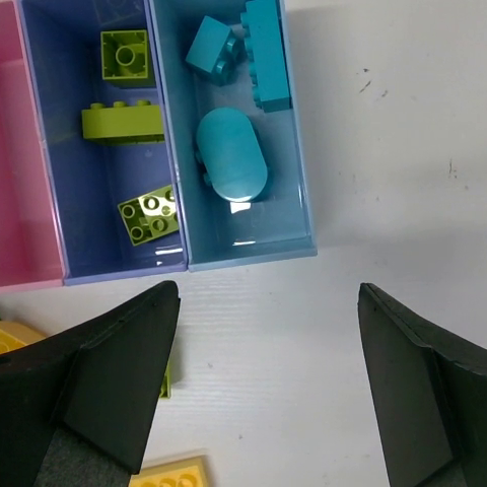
Question: Suppose a coordinate system puts the long yellow lego at (x=3, y=337) at a higher x than the lime green brick at (x=149, y=217). Toward which image side, left or right, does x increase?
A: right
B: left
Answer: B

Question: Facing the same way as the lens, would the long yellow lego at (x=3, y=337) be off to your left or right?
A: right
B: left
Answer: B

